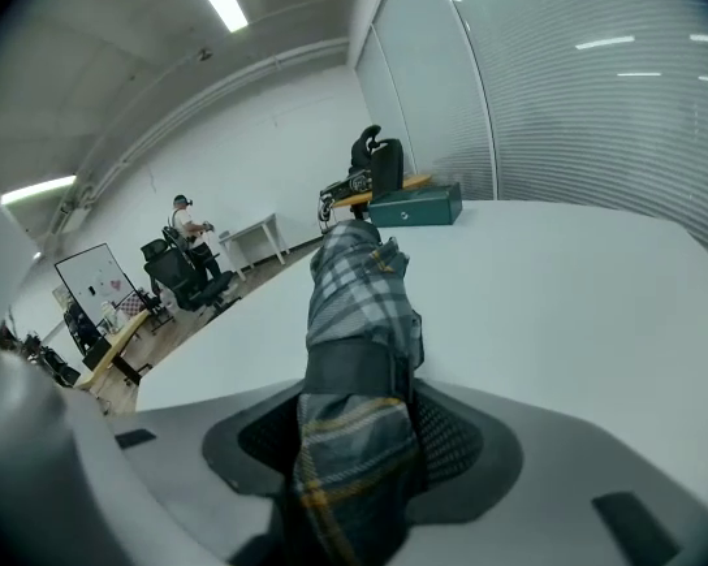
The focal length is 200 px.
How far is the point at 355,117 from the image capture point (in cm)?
223.8

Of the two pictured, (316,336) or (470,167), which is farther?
(470,167)

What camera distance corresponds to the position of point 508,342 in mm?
157

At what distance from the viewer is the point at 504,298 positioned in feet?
0.660

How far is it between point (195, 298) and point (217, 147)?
2.235 meters

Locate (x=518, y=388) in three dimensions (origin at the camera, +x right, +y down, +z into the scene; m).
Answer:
(0.133, 0.088, 0.120)

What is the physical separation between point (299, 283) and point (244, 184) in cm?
296.6

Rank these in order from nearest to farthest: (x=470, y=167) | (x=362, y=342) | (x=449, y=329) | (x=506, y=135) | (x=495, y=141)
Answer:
(x=362, y=342), (x=449, y=329), (x=506, y=135), (x=495, y=141), (x=470, y=167)

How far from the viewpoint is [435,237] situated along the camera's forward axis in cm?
39.5

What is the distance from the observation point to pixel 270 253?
311.8 cm

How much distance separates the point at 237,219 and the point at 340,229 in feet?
10.897

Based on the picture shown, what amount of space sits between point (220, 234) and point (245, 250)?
50.6cm

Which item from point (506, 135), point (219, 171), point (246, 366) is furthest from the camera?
point (219, 171)

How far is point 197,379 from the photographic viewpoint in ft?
0.860

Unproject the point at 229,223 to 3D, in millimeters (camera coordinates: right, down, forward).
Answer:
(-1955, -923, 2744)

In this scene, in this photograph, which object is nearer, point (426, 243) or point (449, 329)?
point (449, 329)

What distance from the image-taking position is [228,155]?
228.0 cm

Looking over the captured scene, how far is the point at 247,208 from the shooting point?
8.885 feet

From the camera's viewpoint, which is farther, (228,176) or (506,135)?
(228,176)

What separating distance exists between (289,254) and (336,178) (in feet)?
4.634

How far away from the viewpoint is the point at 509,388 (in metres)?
0.124

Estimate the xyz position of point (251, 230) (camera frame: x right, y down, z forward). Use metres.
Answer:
(-1.614, -0.809, 2.864)

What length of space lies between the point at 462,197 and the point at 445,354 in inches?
55.73
